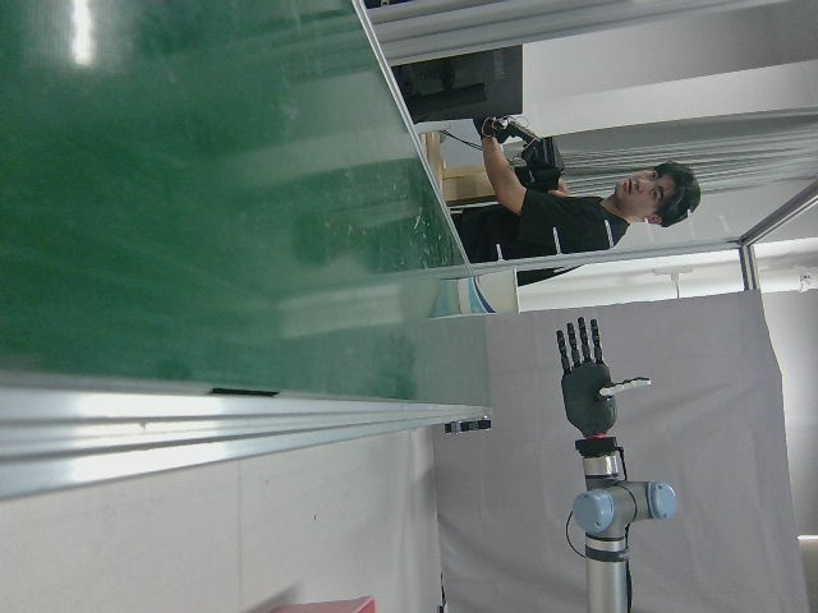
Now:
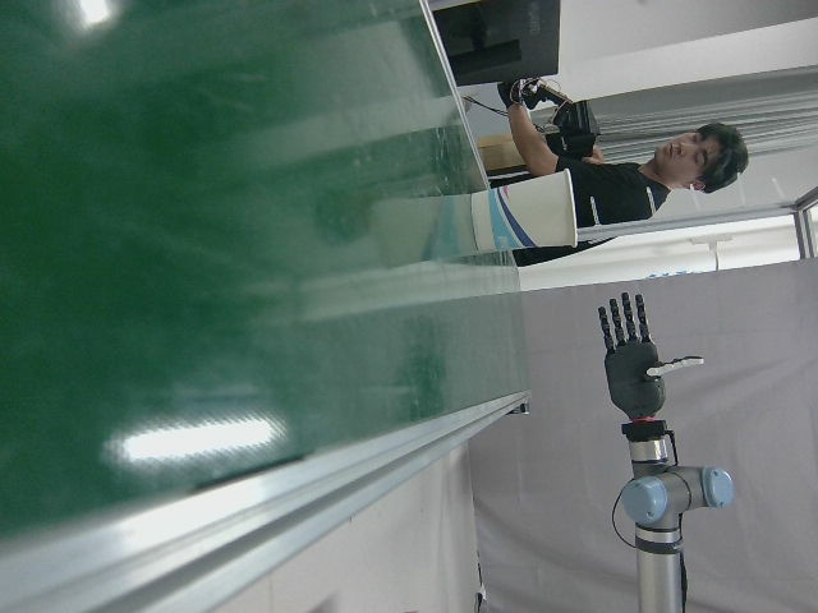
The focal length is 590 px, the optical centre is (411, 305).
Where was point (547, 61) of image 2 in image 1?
[511, 103]
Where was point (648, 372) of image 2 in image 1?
[601, 391]
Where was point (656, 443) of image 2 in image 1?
[607, 459]
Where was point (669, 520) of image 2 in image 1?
[615, 529]
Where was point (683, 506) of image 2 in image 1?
[629, 517]
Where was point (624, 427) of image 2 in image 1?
[577, 443]
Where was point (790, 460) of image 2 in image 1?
[734, 478]
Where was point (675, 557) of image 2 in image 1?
[621, 565]
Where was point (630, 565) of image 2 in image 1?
[581, 575]
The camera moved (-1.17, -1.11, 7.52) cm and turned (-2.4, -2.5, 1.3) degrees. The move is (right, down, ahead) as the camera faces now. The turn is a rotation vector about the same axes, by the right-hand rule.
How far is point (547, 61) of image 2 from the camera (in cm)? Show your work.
In image 1: (511, 103)
Lens distortion: small
With the camera's turn undone = (511, 103) rotated by (2.4, 2.5, -1.3) degrees = (534, 71)
Parallax in x = 534 - 547 = -13 px
Pixels from centre = 534 - 411 = 123 px
Depth = (focal length · move right - pixels from centre · move ahead) / parallax = (590 · (-1.17) - 123 · 7.52) / (-13) = (-690.3 - 924.96) / (-13) = -1615.26 / (-13) = 124.3 cm
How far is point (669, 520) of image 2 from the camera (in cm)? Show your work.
In image 1: (615, 529)
Lens distortion: small
With the camera's turn undone = (615, 529) rotated by (2.4, 2.5, -1.3) degrees = (646, 500)
Parallax in x = 646 - 669 = -23 px
Pixels from centre = 646 - 411 = 235 px
Depth = (focal length · move right - pixels from centre · move ahead) / parallax = (590 · (-1.17) - 235 · 7.52) / (-23) = (-690.3 - 1767.2) / (-23) = -2457.5 / (-23) = 106.8 cm
